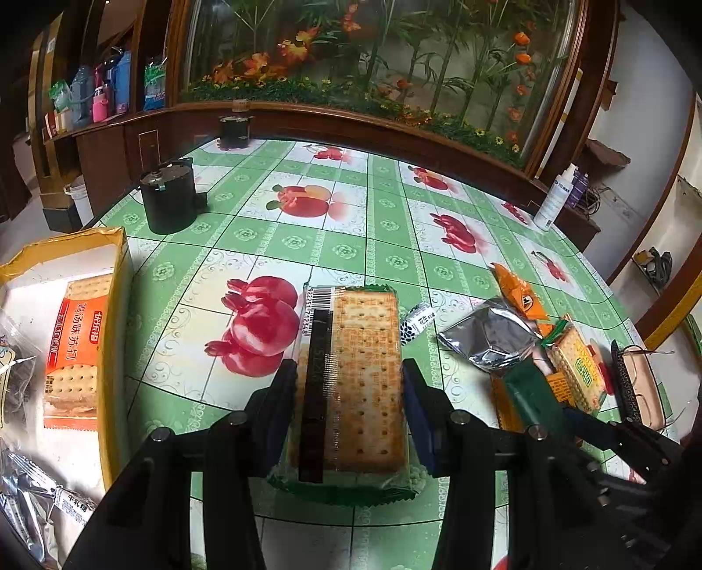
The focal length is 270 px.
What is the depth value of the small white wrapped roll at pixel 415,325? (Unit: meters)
0.184
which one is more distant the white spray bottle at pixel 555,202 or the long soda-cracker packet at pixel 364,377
white spray bottle
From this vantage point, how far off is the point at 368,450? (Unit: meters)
0.091
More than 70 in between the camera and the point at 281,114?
no
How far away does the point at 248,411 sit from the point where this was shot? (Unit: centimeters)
8.2
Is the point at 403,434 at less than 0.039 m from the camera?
no
